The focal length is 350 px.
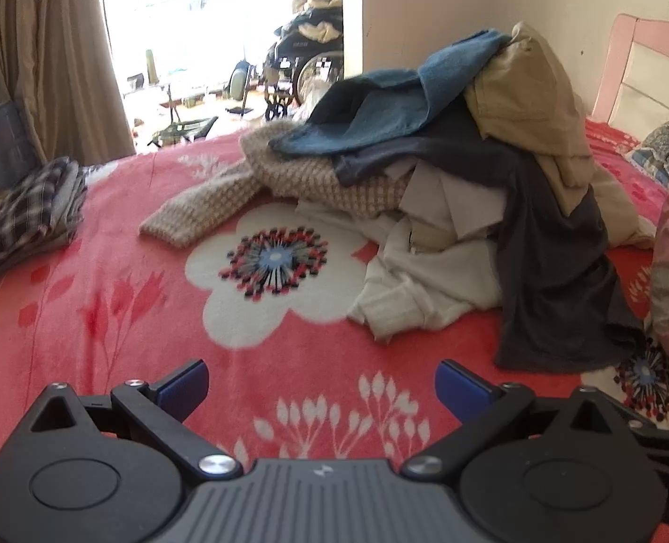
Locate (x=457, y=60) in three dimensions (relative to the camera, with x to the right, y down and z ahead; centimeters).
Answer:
(15.9, -27.0, 37.8)

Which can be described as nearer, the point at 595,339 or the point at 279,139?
the point at 595,339

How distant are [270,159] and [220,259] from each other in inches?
6.56

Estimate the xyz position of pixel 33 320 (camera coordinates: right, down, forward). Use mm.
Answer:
(-369, 57, 319)

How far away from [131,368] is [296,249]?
0.222m

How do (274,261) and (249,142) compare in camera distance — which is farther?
(249,142)

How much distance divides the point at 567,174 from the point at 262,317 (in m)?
0.389

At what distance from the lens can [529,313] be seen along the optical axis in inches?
12.66

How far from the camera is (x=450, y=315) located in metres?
0.321

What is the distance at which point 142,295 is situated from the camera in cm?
35.3

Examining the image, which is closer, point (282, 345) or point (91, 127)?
point (282, 345)

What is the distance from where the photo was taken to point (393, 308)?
31.5 cm

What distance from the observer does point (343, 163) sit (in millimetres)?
405

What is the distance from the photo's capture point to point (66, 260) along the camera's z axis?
0.403m

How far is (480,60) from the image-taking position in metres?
0.363

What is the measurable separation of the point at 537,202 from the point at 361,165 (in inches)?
8.46

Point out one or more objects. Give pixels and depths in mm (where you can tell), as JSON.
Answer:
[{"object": "dark grey shirt", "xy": [550, 260], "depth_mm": 355}, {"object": "curtain", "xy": [51, 52]}, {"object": "pink headboard", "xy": [640, 67]}, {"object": "folded plaid garment", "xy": [27, 217], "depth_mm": 401}, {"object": "red flowered bedspread", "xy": [140, 316], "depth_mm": 328}, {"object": "blue garment", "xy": [395, 104], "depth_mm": 443}]

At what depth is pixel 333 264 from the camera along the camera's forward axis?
386mm
